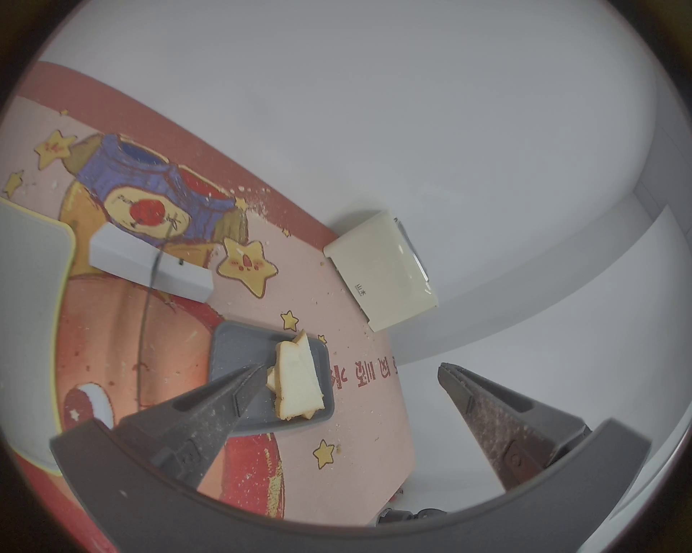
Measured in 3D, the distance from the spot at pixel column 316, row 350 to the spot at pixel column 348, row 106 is 476 millimetres.
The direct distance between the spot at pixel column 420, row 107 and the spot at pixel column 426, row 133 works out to 64 millimetres.
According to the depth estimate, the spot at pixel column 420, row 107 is 311 millimetres from the camera.
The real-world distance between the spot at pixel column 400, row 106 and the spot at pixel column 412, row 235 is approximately 354 millimetres.
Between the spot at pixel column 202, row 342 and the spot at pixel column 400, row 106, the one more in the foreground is the spot at pixel column 202, row 342.
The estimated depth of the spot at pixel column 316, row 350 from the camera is 354 millimetres.
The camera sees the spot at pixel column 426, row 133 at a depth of 355 millimetres.
